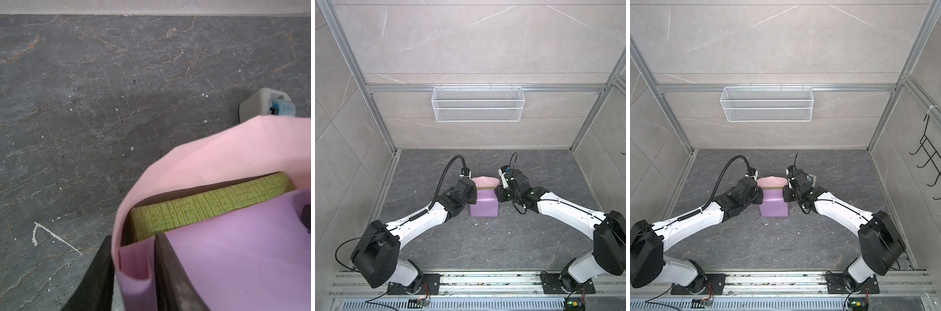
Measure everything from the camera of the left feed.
How big is the sideways gap from the hand to the dispenser at (267, 105), and which way?
About 20.4 centimetres to the right, I think.
In the approach direction, what's the distance between the fingertips and the dispenser at (267, 105)?
That'd be 20.0 centimetres.
how much do i slide the jaws over and up or down so they're lined up on the gift box at (210, 207)
Move 5.1 centimetres to the right and 0.2 centimetres up.
Estimate how much forward motion is left before the fingertips draw even with the gift box at (210, 207).
2.4 centimetres along the approach axis.
